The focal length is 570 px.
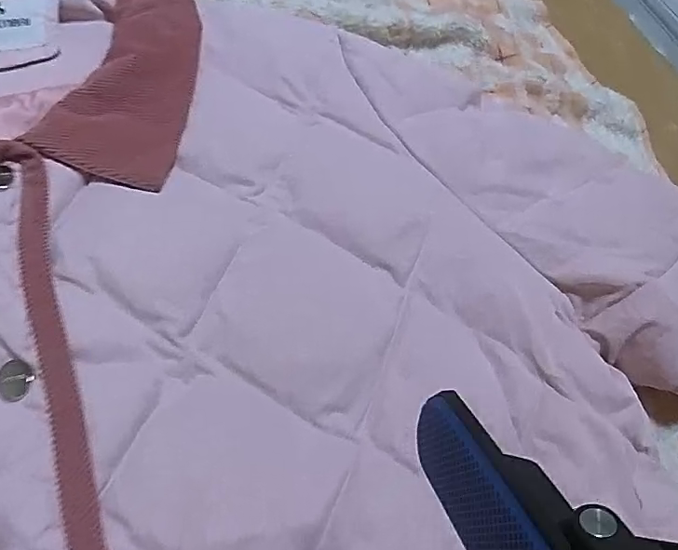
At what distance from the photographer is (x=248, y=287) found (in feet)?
0.741

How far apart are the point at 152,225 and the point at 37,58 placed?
0.415 feet

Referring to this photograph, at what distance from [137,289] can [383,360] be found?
0.331 feet

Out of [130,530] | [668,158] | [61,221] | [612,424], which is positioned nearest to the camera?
[130,530]

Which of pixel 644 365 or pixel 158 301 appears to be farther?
pixel 644 365

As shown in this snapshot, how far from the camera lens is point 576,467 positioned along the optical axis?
229 mm

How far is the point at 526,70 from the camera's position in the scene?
0.420m

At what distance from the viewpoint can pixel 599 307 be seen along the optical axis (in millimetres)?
274

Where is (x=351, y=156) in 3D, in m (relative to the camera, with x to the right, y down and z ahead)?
(0.007, -0.058, 0.280)

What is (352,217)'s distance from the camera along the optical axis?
0.261 meters

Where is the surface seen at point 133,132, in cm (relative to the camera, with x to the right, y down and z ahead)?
(-9.1, -6.5, 24.1)

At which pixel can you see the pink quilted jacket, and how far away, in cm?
(228, 301), 22.0 cm

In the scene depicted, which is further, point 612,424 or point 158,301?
point 612,424

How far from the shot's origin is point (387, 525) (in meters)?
0.193

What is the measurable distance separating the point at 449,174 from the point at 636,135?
27.7cm

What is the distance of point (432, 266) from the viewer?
0.261 metres

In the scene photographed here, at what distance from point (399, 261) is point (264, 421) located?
0.096 m

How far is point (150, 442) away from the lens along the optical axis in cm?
18.0
